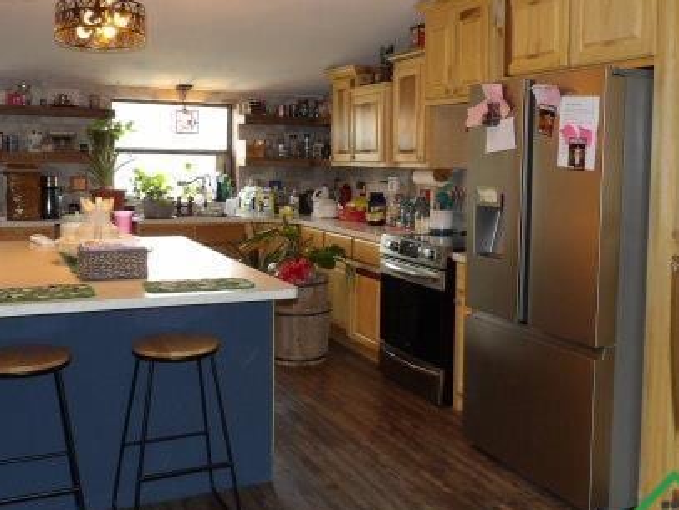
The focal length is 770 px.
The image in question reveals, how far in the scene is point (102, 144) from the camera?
6170mm

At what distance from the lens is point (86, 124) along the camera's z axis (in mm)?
6411

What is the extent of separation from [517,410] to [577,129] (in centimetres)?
124

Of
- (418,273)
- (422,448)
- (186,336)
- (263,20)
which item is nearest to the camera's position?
(186,336)

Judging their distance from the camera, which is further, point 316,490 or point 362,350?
point 362,350

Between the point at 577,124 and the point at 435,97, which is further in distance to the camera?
the point at 435,97

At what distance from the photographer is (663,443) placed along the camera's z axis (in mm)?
2892

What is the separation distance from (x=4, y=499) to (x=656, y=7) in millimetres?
2955

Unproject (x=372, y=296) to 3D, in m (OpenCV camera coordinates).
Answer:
(0.22, 0.28, 5.16)

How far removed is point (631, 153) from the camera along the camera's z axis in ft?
9.36

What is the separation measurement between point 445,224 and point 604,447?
1816 millimetres

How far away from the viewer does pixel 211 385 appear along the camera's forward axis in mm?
3219

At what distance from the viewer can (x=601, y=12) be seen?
298 cm

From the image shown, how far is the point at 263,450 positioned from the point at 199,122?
418 centimetres

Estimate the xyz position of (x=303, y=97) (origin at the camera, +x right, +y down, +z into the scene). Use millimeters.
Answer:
(-330, -1451, 7037)

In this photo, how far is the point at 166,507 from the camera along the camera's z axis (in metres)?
3.09

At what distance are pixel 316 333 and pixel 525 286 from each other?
2078 mm

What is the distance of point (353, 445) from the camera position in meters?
3.71

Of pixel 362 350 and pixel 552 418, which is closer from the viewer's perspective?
pixel 552 418

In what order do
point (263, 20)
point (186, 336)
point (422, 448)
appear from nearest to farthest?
point (186, 336), point (422, 448), point (263, 20)

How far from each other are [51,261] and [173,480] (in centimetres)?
124

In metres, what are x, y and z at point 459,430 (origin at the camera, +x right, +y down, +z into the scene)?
(0.60, 0.88, 3.90)

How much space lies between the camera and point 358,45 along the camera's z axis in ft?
18.8
